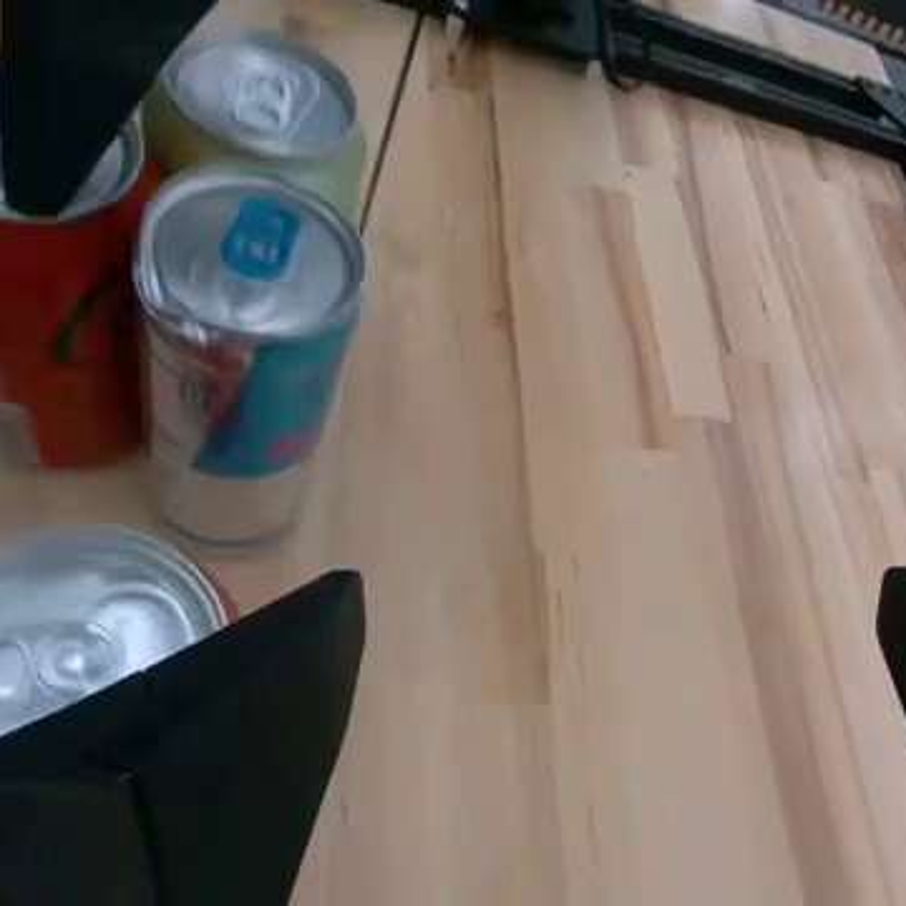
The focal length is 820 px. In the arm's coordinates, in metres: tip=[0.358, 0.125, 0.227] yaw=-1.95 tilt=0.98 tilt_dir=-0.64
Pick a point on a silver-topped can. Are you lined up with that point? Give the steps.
Silver-topped can: pixel (49, 643)
Where the gripper would land if lowered vertically: (349, 838)
Gap right in the image ≈ -0.082 m
Gap up in the image ≈ 0.007 m
Image right, in the arm's axes = (cos(yaw), sin(yaw)) = (cos(-1.95), sin(-1.95)) = (-0.370, -0.929)
Image up, in the arm's axes = (-sin(yaw), cos(yaw)) = (0.929, -0.370)
Move = gap right × image right + gap up × image up = -0.082 × (-0.370, -0.929) + 0.007 × (0.929, -0.370) = (0.037, 0.074) m
Target = tip + move = (0.358, 0.125) + (0.037, 0.074) = (0.395, 0.199) m
Distance to move = √(0.037² + 0.074²) = 0.083 m
Lined up (within 0.02 m)? 0.083 ≥ 0.02, so no
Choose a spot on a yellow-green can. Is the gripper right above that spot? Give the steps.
Yellow-green can: pixel (275, 101)
Where the gripper would land if lowered vertically: (349, 838)
Gap right in the image ≈ -0.071 m
Gap up in the image ≈ 0.169 m
Image right, in the arm's axes = (cos(yaw), sin(yaw)) = (cos(-1.95), sin(-1.95)) = (-0.370, -0.929)
Image up, in the arm's axes = (-sin(yaw), cos(yaw)) = (0.929, -0.370)
Move = gap right × image right + gap up × image up = -0.071 × (-0.370, -0.929) + 0.169 × (0.929, -0.370) = (0.183, 0.003) m
Target = tip + move = (0.358, 0.125) + (0.183, 0.003) = (0.541, 0.128) m
Distance to move = √(0.183² + 0.003²) = 0.183 m
Lined up (within 0.02 m)? 0.183 ≥ 0.02, so no
